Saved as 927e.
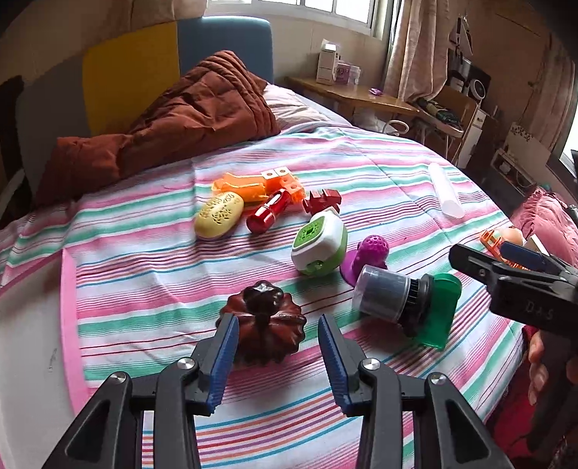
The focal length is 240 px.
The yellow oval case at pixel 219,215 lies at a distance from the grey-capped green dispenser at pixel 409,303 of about 201 millimetres.
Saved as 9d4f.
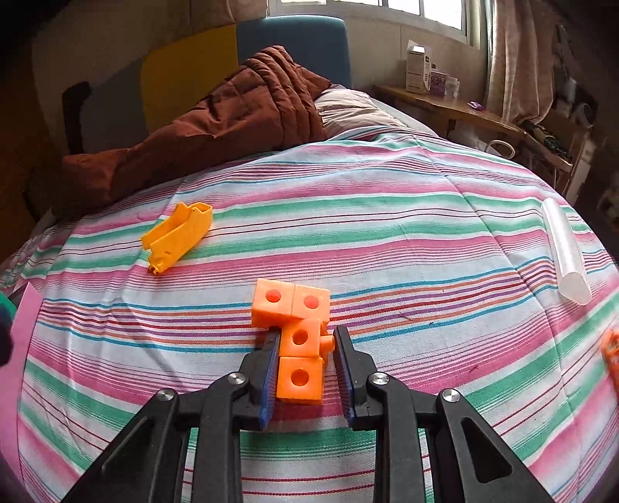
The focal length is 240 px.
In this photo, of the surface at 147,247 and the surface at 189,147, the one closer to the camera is the surface at 147,247.
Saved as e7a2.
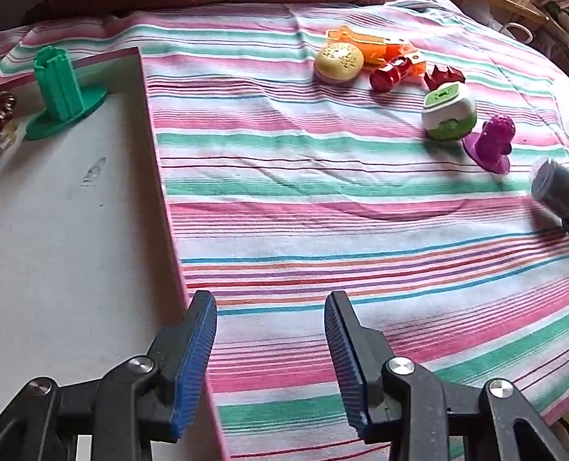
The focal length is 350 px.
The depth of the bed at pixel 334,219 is 215 millimetres.
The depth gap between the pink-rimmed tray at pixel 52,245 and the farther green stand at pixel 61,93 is 30 millimetres.
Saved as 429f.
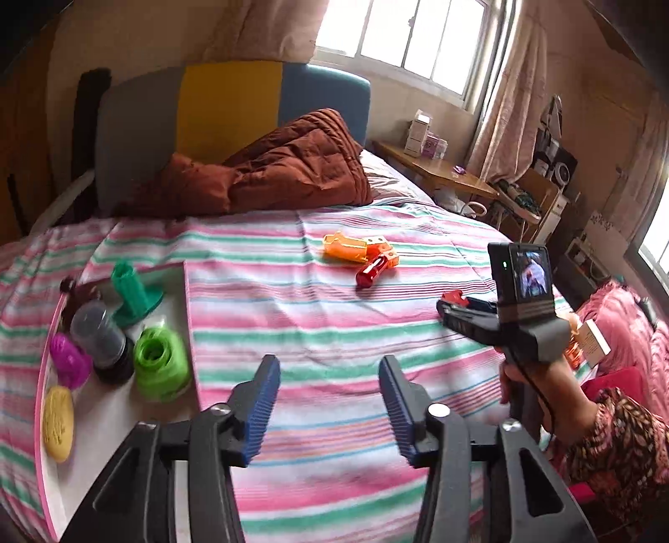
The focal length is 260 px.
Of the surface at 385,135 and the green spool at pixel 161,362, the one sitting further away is the surface at 385,135.
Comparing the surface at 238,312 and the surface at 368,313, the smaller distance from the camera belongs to the surface at 238,312.
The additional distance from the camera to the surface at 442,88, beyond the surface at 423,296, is 742 millimetres.
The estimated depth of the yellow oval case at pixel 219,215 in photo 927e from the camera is 240 millimetres.
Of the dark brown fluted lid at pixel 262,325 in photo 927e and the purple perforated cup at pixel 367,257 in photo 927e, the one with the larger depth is the purple perforated cup.
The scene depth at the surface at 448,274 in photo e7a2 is 205 millimetres.
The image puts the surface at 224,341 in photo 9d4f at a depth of 128 millimetres.
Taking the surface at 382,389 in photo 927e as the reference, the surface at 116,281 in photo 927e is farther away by 131 millimetres.
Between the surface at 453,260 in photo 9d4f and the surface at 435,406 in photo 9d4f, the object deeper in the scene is the surface at 453,260 in photo 9d4f.
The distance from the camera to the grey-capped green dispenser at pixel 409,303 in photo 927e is 167 millimetres.
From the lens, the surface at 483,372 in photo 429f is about 272 millimetres away.
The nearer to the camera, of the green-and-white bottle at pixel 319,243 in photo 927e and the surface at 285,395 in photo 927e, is the surface at 285,395 in photo 927e.
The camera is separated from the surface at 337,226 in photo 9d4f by 186 millimetres.
